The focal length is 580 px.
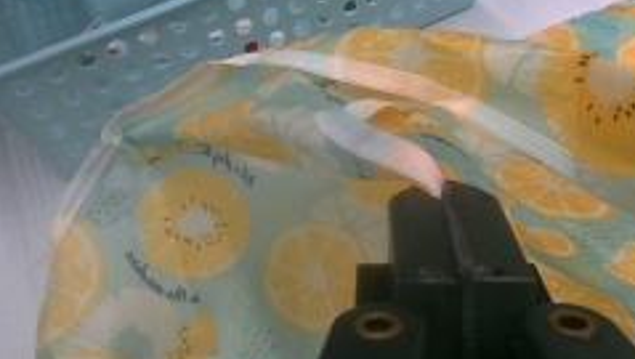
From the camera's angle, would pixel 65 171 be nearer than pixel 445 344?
No

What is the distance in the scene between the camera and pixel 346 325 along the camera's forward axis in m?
0.072

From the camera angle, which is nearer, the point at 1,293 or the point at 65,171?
the point at 1,293

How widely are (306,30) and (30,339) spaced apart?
0.203m

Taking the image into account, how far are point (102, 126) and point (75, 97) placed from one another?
0.023m

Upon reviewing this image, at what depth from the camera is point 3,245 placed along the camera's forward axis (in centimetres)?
31.3

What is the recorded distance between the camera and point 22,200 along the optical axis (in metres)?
0.330

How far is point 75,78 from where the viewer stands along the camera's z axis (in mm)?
284

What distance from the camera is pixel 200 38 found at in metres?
0.296

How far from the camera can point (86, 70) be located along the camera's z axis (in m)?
0.283

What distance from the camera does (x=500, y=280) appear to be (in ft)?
0.249

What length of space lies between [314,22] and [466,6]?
10.7 centimetres

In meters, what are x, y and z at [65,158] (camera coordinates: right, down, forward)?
(-0.129, -0.011, 0.317)

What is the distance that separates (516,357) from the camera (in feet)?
0.233

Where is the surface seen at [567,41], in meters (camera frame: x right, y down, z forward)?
(0.145, -0.080, 0.321)

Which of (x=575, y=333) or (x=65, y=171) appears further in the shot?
(x=65, y=171)

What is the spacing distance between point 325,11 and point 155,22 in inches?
3.53
